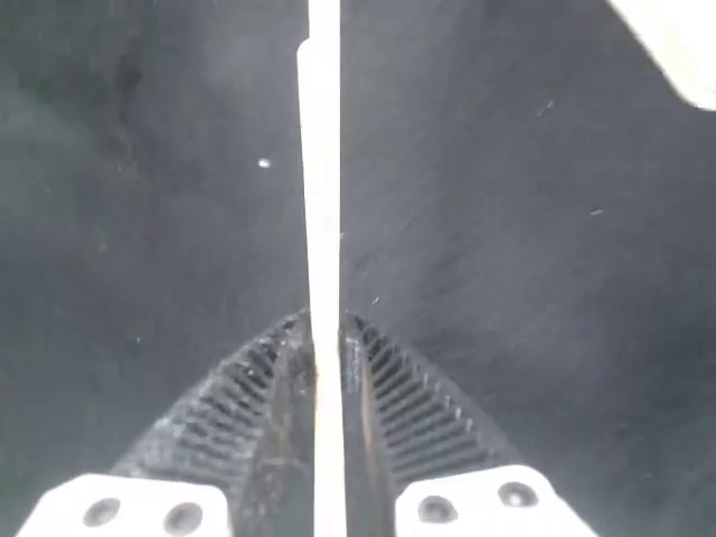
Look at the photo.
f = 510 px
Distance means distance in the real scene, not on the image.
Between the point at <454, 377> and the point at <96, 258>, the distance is 5 inches.
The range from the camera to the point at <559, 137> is 7 inches.
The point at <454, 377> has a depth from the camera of 7 inches.
